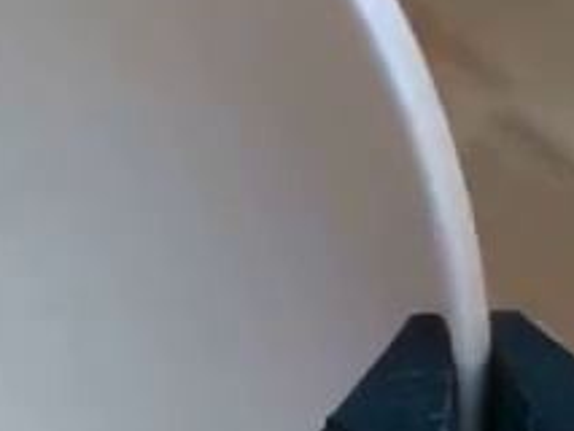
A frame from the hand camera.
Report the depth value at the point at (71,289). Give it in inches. 6.6 in
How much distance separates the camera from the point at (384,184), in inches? 4.4 in
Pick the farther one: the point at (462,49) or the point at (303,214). the point at (462,49)
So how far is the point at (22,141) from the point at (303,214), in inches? 2.5 in
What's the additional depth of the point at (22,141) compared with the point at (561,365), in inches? 3.0 in
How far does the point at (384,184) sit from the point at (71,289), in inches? 3.1 in
